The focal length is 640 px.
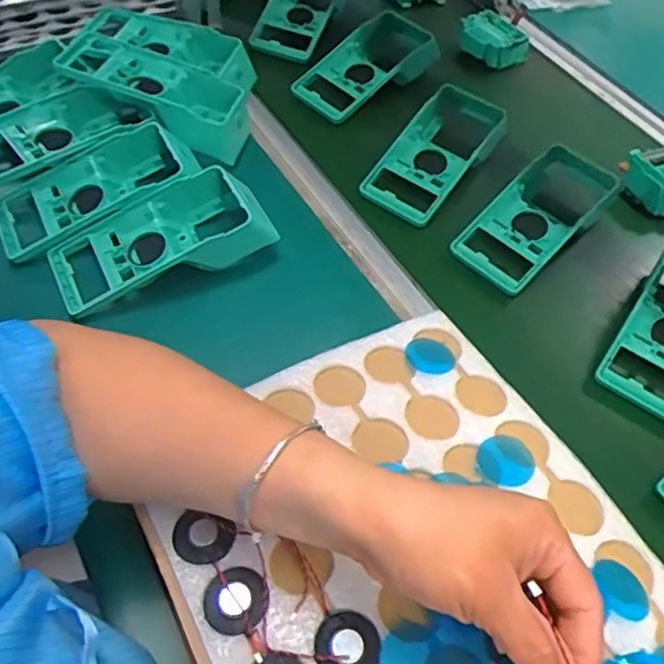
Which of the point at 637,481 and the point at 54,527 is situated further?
the point at 637,481

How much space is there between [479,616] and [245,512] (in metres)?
0.12

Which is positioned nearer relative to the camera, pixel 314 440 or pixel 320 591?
pixel 314 440

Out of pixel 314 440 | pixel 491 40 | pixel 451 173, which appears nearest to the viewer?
pixel 314 440

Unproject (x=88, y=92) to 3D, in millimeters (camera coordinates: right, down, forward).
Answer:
(-248, -244, 648)

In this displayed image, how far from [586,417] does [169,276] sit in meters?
0.38

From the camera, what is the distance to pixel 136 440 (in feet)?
0.99

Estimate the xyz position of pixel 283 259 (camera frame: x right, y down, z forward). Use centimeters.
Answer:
(-4.7, -7.0, 61.0)

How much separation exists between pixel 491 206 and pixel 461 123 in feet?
0.56

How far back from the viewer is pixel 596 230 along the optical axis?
68.3cm

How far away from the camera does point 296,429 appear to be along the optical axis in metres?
0.30

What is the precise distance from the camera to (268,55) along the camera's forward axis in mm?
806

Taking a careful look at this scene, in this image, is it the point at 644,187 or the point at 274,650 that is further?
the point at 644,187

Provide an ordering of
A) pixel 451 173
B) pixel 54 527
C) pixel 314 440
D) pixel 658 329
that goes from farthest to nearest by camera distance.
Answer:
pixel 451 173 > pixel 658 329 > pixel 54 527 > pixel 314 440

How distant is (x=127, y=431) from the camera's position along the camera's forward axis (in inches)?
11.89

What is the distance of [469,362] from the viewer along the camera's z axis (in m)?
0.44

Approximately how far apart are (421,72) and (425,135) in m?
0.13

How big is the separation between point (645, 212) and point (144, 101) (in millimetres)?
550

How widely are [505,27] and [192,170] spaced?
0.52 meters

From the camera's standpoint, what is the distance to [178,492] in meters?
0.33

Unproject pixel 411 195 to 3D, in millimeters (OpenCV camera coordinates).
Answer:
(84, -144, 672)

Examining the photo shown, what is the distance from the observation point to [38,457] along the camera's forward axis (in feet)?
1.03

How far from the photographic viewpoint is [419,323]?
460 mm
